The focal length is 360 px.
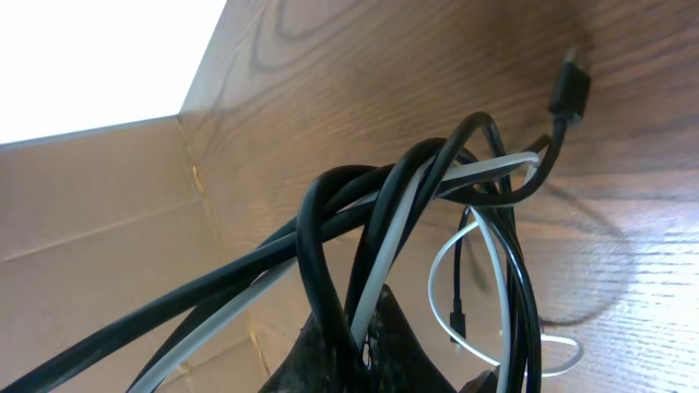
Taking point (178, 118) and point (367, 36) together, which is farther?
point (178, 118)

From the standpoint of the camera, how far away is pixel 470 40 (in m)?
0.218

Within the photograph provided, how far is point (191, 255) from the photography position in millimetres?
878

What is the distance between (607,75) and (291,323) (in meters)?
0.613

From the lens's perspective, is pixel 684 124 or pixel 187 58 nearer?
pixel 684 124

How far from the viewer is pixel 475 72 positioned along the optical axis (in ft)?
0.728

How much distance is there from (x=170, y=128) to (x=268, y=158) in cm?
49.3

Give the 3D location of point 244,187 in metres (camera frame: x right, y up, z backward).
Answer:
(-0.184, 0.014, -0.639)

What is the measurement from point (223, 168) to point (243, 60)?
0.274 metres

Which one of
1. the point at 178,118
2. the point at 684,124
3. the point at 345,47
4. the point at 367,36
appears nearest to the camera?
the point at 684,124

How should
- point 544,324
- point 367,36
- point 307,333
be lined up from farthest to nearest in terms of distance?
1. point 367,36
2. point 544,324
3. point 307,333

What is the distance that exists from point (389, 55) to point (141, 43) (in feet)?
1.379

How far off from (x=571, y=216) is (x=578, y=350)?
0.091m

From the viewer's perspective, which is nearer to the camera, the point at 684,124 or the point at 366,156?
the point at 684,124

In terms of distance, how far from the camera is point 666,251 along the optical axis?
0.170m

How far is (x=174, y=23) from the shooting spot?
0.484 metres

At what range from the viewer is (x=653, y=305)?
0.182 metres

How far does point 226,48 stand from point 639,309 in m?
0.544

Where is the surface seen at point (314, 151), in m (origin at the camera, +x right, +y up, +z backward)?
(-0.037, 0.050, -0.407)

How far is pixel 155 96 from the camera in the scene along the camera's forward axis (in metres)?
0.712

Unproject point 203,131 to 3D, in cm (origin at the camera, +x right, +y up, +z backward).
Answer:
(-29.6, 13.2, -73.5)

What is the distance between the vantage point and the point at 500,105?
0.706 ft

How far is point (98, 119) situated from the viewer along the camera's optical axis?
2.451 ft
